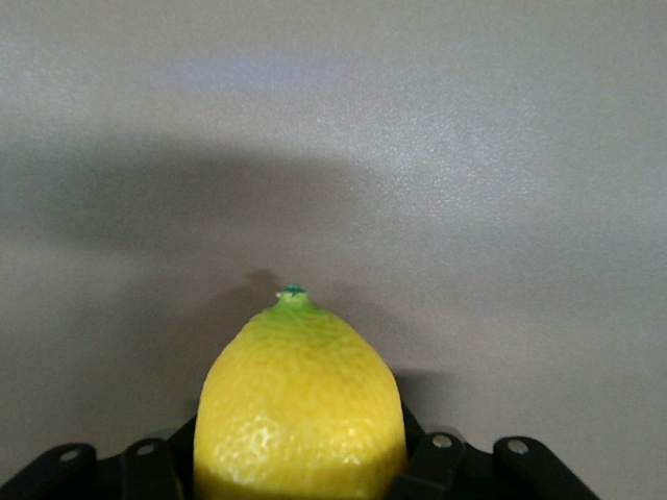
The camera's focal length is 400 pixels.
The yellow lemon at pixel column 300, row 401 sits 9.7 centimeters from the camera.
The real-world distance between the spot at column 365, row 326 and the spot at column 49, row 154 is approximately 11.7 centimeters.
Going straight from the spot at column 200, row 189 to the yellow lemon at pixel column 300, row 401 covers 7.5 centimeters.
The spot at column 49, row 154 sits 12.5 centimeters from the camera.
